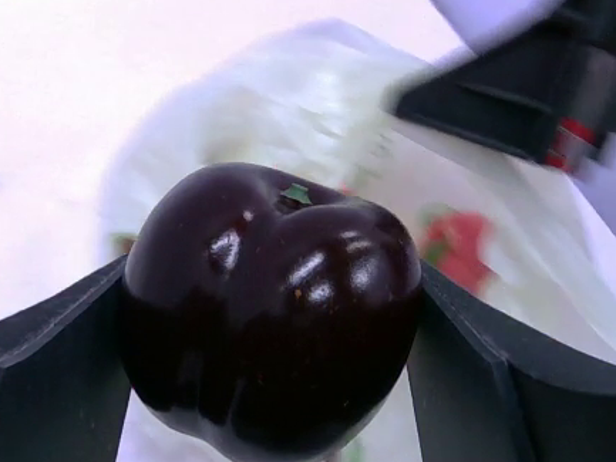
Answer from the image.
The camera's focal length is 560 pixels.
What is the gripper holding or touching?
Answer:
The gripper is holding a shiny, very dark purple, rounded object that looks like a fruit or vegetable.
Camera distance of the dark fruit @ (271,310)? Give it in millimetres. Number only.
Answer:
98
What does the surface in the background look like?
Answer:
The background is a pale, whitish surface with a blurry, crinkled white plastic bag or wrapping on it.
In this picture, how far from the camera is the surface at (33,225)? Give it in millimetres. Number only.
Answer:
374
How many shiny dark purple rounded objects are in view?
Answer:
There is one shiny dark purple rounded object.
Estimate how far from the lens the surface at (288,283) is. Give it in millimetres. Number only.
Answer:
98
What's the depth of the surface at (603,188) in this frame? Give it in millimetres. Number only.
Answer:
679
